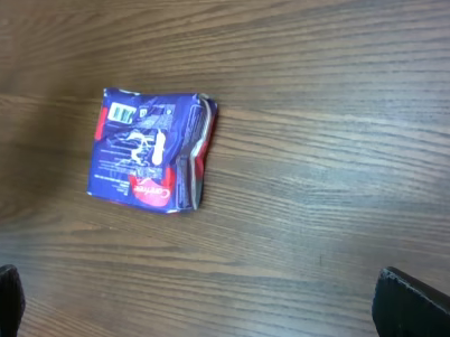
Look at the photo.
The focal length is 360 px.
**How far off is the purple packet from the hand's fingertips in meters? Tell me briefly.**
Close to 0.291 m.

